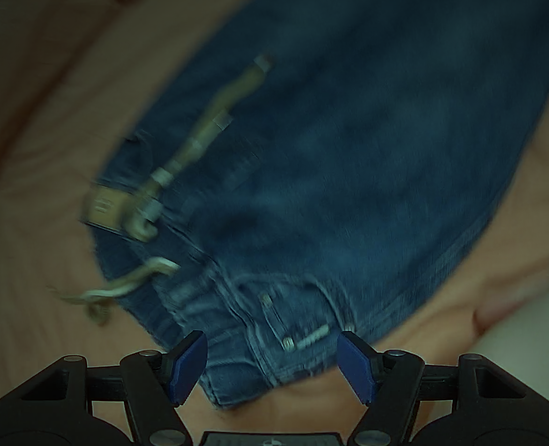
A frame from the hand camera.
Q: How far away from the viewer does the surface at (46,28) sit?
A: It's about 55.8 centimeters away.
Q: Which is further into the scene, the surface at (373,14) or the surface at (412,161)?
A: The surface at (373,14), I'd say.
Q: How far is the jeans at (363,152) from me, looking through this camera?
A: Estimated at 25.9 centimeters.
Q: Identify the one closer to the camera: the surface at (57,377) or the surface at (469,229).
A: The surface at (57,377) is closer to the camera.
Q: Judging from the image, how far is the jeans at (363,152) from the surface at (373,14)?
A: Looks like 18.7 centimeters.
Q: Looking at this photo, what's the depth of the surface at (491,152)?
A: 23.1 centimeters.
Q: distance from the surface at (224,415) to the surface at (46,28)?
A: Around 82.1 centimeters.
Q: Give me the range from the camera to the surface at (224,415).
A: Somewhere near 22.9 centimeters.
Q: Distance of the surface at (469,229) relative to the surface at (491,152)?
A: roughly 6.8 centimeters
